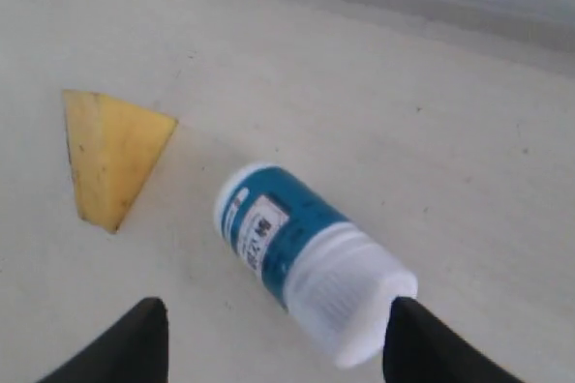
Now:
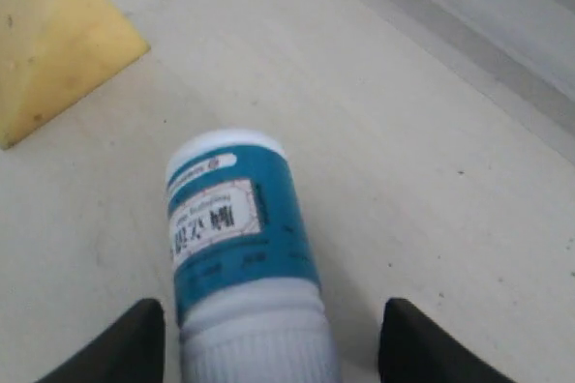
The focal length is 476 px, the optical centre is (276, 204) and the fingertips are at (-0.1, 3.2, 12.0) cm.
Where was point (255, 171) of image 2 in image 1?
[263, 188]
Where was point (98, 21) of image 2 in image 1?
[133, 121]
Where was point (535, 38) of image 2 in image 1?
out of view
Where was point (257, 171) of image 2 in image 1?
[264, 187]
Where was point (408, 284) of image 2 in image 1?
[401, 212]
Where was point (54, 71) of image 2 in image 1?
[121, 167]
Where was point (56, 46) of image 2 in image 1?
[114, 151]
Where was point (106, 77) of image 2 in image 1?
[157, 155]
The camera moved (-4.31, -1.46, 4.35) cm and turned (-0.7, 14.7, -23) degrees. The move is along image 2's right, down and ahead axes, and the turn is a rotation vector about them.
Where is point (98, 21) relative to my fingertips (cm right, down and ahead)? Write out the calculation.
Same point in image 1: (133, 121)
Lens distortion: small
Corrected for the turn = (133, 121) rotated by (0.7, -14.7, 23) degrees = (41, 25)
Parallax in x = 41 - 98 = -57 px
Pixels from centre = 41 - 276 = -235 px
Depth = (focal length * move right - pixels from centre * move ahead) / parallax = (476 * (-4.31) - (-235) * 4.35) / (-57) = (-2051.56 - (-1022.25)) / (-57) = -1029.31 / (-57) = 18.1 cm
Right of the camera = (x - centre x) * depth / focal length = (98 - 276) * 18.1 / 476 = -6.8 cm
Down from the camera = (y - centre y) * depth / focal length = (21 - 204) * 18.1 / 476 = -7.0 cm
From the fingertips = (right, down, depth) - fingertips = (-6.8, -7.0, 18.1) - (-0.1, 3.2, 12.0) = (-6.7, -10.2, 6.1) cm
Between the fingers? no
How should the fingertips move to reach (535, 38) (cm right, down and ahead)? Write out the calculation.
Same point in image 1: out of view, so can't triangulate
Estimated depth ≈ 17.0 cm
Right of the camera = (x - centre x) * depth / focal length = (535 - 276) * 17.0 / 476 = 9.2 cm
Down from the camera = (y - centre y) * depth / focal length = (38 - 204) * 17.0 / 476 = -5.9 cm
From the fingertips = (right, down, depth) - fingertips = (9.2, -5.9, 17.0) - (-0.1, 3.2, 12.0) = (9.3, -9.1, 5.0) cm
Between the fingers? no
